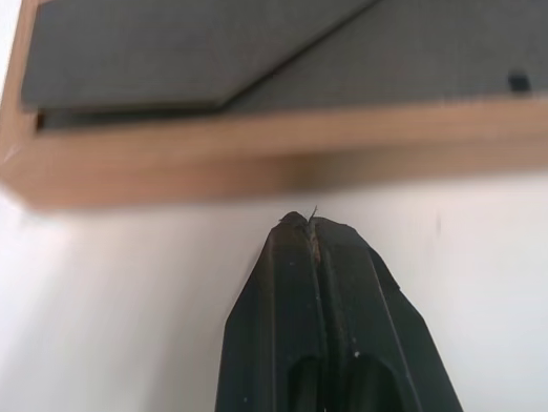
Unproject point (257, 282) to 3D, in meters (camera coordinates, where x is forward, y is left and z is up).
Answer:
(0.071, 0.003, -0.013)

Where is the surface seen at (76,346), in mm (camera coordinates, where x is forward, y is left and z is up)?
(105, 50, -36)

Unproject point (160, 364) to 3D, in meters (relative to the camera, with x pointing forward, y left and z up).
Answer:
(0.102, 0.028, -0.039)

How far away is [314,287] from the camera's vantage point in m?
0.067

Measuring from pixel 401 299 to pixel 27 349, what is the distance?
9.4 cm

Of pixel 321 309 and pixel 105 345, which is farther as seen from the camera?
pixel 105 345

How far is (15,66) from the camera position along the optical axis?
107 mm

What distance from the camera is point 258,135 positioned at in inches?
3.64

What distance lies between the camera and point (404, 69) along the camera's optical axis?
0.321 ft

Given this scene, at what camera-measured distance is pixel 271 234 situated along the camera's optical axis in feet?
0.269

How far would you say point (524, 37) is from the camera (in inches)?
4.02

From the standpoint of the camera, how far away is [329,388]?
0.061 m

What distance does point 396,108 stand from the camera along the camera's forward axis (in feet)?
0.299

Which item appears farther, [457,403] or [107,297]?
[107,297]

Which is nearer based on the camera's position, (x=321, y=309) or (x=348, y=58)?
(x=321, y=309)

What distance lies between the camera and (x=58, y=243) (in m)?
0.115

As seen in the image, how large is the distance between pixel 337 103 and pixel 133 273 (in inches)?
2.69

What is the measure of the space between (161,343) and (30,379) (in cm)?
3.4

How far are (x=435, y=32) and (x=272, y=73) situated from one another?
0.043 metres

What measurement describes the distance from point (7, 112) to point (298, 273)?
8.6 cm

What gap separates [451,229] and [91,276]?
0.316 feet
